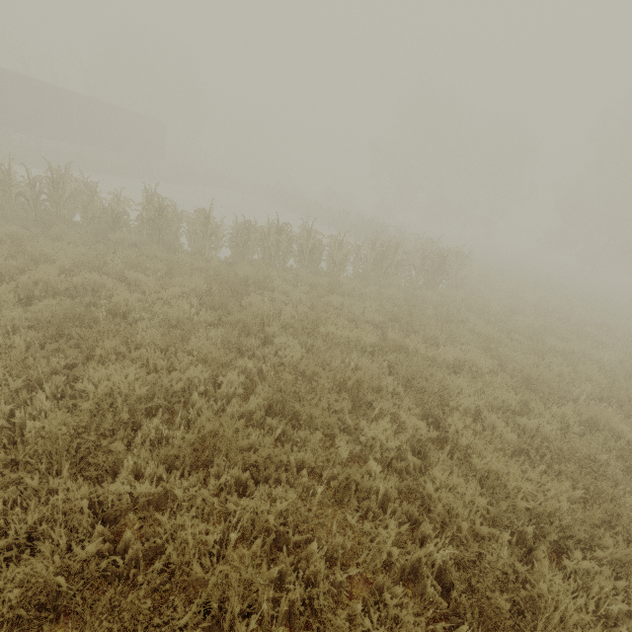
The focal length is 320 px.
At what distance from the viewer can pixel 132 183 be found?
92.5ft

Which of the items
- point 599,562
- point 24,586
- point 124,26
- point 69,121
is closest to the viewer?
point 24,586

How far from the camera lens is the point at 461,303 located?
35.9 ft

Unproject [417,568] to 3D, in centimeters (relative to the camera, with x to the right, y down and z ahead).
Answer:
(93, 231, 290)

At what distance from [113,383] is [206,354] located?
4.11 feet

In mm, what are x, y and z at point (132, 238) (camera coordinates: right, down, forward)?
(-5362, -2269, 9250)

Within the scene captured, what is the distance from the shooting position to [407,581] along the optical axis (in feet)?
9.66

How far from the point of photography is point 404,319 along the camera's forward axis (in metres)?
8.16

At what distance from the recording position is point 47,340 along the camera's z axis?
181 inches

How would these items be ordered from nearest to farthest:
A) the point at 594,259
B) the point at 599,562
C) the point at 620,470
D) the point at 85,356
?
the point at 599,562, the point at 85,356, the point at 620,470, the point at 594,259

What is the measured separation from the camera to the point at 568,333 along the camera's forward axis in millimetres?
10031

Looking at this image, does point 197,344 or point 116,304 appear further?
point 116,304

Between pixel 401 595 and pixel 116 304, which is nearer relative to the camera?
pixel 401 595

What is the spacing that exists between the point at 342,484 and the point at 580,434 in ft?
15.7

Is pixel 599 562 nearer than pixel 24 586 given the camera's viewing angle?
No

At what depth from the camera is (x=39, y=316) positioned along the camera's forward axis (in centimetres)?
496

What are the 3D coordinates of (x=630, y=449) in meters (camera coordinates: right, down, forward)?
(5.36, 2.28, 5.38)

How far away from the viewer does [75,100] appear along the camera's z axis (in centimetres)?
2516

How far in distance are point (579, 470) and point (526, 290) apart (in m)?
14.7
